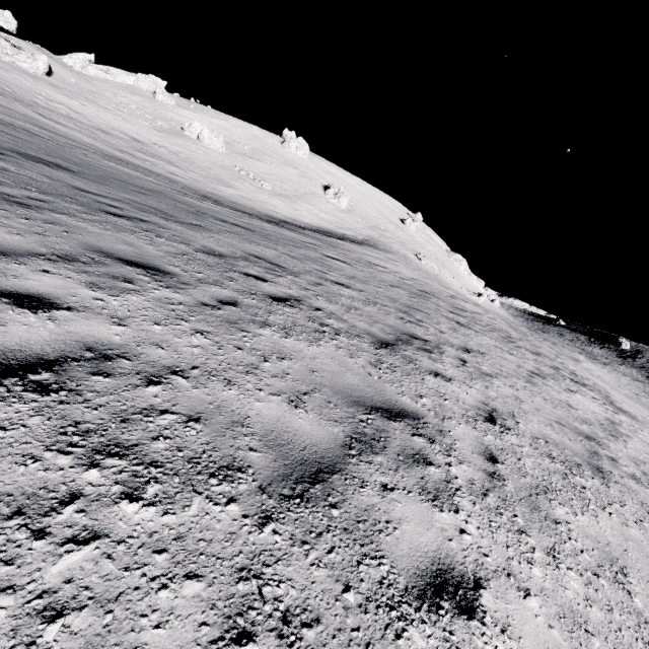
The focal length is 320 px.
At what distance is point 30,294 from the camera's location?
10.0ft

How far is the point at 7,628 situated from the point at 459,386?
601 cm

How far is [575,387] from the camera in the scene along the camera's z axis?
12.8 meters

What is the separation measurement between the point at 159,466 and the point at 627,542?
520 centimetres

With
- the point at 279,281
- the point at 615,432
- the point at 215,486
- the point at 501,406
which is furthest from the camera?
the point at 615,432

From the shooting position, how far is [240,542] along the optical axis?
182 centimetres

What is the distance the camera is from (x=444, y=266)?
243ft

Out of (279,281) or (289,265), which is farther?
(289,265)

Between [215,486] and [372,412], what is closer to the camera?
[215,486]

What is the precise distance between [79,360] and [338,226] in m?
50.9

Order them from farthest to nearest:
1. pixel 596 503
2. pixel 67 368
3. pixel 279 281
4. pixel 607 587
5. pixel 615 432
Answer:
pixel 615 432, pixel 279 281, pixel 596 503, pixel 607 587, pixel 67 368

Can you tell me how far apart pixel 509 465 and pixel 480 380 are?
128 inches

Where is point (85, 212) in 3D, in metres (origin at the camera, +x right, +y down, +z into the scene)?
(-4.51, -2.12, 6.13)

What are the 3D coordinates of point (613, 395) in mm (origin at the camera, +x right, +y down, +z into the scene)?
(16475, 4083, 18531)

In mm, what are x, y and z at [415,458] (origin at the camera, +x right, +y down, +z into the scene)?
(914, 1354, 3270)

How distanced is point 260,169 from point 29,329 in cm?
5993

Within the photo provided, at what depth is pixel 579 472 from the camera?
5.04 meters

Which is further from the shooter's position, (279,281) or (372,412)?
(279,281)

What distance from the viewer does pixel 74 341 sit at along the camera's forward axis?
2.73m

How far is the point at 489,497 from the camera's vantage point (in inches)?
129

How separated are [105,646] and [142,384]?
167 centimetres

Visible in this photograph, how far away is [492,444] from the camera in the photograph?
441 cm

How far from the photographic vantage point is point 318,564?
190 cm
